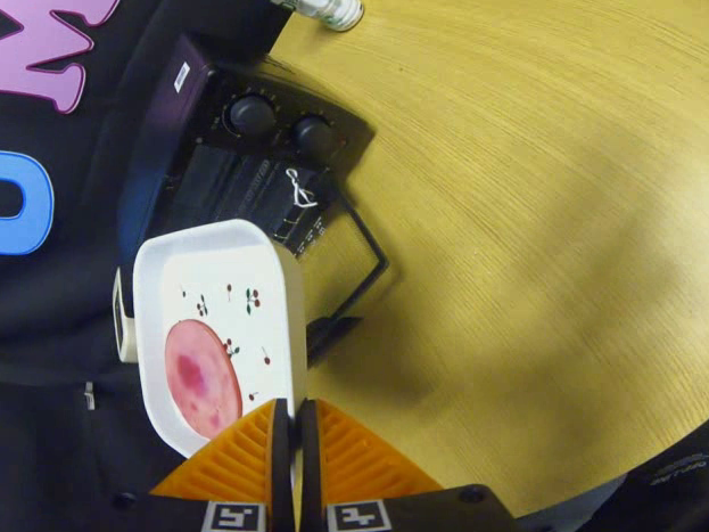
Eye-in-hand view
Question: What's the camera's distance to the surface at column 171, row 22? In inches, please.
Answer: 20.4 in

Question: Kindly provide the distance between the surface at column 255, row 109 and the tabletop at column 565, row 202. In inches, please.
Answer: 9.7 in

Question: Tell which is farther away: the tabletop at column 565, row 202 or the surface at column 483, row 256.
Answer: the surface at column 483, row 256

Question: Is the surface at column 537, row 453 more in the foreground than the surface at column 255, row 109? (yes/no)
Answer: yes

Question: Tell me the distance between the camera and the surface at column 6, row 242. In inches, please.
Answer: 24.2 in

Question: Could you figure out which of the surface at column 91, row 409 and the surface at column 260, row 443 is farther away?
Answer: the surface at column 91, row 409

